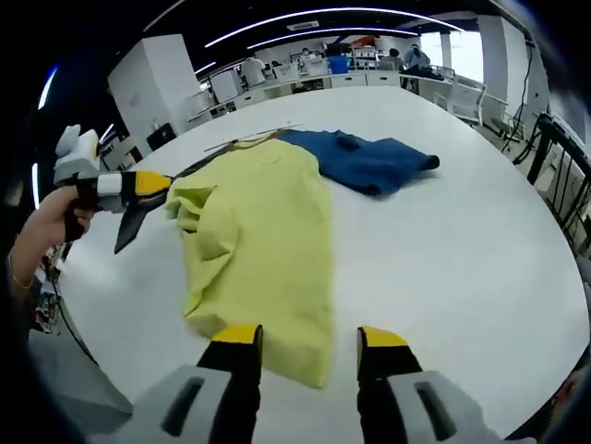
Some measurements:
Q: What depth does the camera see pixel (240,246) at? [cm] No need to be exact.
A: 19
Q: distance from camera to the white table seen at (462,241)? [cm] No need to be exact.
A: 14
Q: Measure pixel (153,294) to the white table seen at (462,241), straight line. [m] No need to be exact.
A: 0.34
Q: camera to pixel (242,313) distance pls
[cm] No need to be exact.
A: 14
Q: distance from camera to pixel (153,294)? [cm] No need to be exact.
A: 17
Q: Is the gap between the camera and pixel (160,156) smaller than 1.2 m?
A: Yep.
